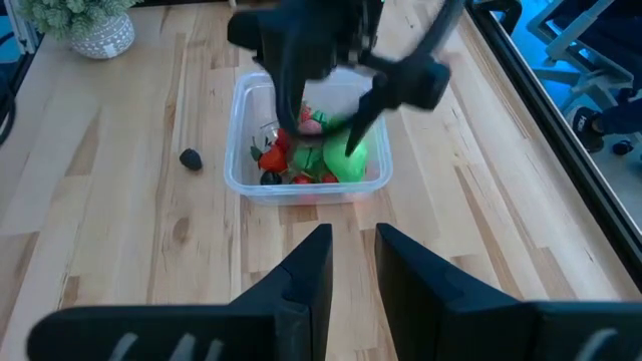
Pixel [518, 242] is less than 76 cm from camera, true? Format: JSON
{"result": true}
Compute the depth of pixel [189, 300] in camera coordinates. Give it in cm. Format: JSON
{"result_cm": 32.4}
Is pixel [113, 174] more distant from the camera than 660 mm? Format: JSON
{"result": false}
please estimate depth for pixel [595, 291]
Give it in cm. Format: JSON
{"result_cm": 33.4}
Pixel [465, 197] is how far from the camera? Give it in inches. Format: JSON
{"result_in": 15.3}
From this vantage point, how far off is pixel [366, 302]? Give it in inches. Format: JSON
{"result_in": 12.8}
